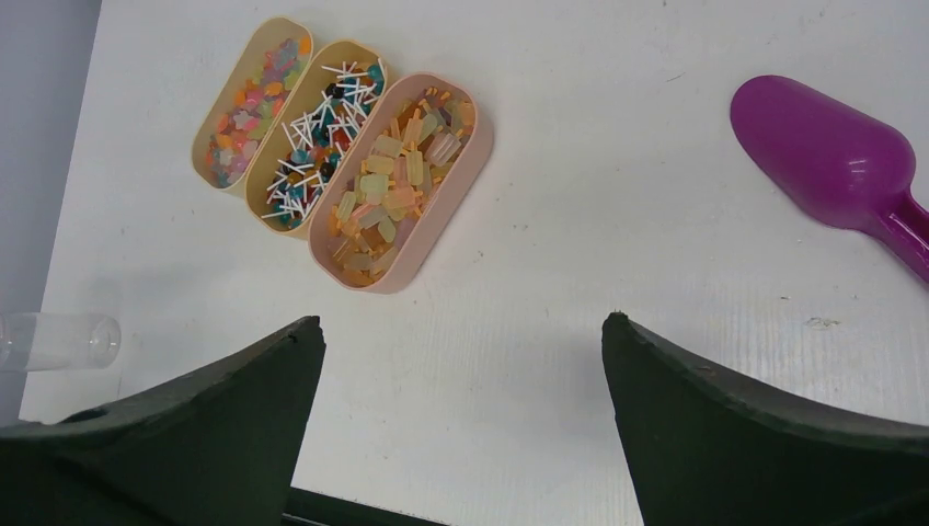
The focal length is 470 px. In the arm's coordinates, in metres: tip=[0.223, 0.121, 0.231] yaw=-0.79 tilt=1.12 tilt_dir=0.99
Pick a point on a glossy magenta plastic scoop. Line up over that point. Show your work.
Glossy magenta plastic scoop: pixel (834, 156)
Where the gripper would land: (587, 344)
Offset right in the picture ≈ 0.154 m
Offset up in the picture ≈ 0.104 m
Picture right, in the arm's axes = (cos(yaw), sin(yaw)) = (cos(-0.79), sin(-0.79)) = (0.704, -0.710)
Picture up, in the arm's axes = (-sin(yaw), cos(yaw)) = (0.710, 0.704)
Move = offset right * picture right + offset up * picture up = 0.154 * (0.704, -0.710) + 0.104 * (0.710, 0.704) = (0.182, -0.036) m
Target = tip + move = (0.223, 0.121) + (0.182, -0.036) = (0.405, 0.085) m
Length of the move = sqrt(0.182^2 + (-0.036)^2) = 0.186 m
Lined up already (within 0.02 m)? 0.186 >= 0.02, so no
